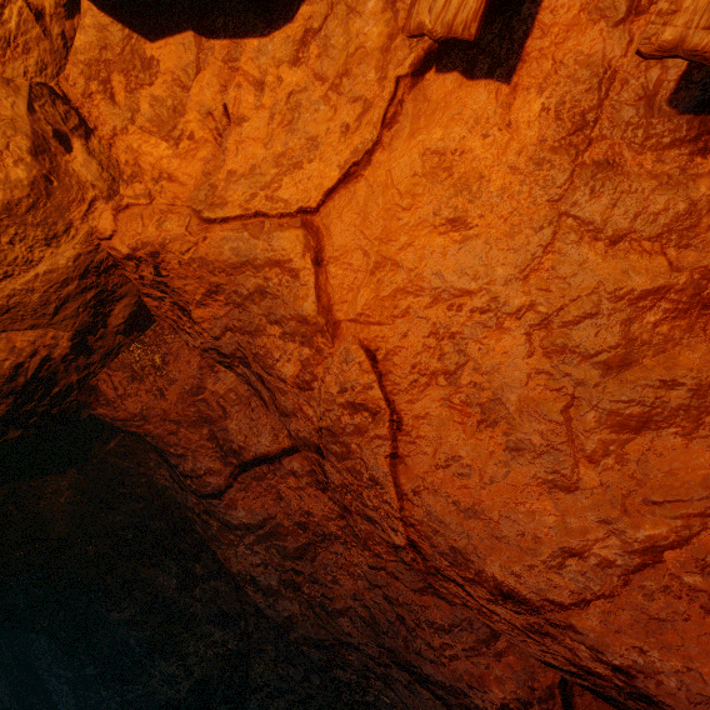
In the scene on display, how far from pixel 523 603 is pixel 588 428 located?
0.80 metres

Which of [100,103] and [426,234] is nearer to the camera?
[426,234]

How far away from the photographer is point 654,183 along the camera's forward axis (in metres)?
1.41

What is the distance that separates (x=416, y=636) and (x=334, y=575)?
583 mm

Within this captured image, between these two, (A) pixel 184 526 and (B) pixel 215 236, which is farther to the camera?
(A) pixel 184 526

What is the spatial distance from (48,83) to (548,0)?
2.10 meters

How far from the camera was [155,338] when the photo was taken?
2.60 metres

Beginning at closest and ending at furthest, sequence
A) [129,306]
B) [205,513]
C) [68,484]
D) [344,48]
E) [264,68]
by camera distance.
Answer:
[344,48], [264,68], [129,306], [205,513], [68,484]

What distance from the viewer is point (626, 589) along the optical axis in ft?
5.08

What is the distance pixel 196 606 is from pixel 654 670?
333cm

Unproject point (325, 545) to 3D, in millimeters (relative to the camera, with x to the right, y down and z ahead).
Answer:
(-185, 1165, 2471)

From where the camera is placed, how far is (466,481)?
181 cm

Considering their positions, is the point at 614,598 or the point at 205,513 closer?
the point at 614,598

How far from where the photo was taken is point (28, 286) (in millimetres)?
1817

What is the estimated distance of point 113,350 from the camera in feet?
8.15

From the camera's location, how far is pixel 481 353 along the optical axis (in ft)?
5.68

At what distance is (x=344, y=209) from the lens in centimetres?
180

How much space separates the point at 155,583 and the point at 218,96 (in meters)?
3.83

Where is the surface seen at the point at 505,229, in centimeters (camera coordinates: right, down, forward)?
(59, -50, 159)

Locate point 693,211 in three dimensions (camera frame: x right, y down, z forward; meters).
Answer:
(1.15, -0.49, 1.40)

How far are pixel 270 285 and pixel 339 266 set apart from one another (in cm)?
40

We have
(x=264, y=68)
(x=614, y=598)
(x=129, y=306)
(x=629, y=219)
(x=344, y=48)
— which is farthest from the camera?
(x=129, y=306)

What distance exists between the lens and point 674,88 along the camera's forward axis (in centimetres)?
138
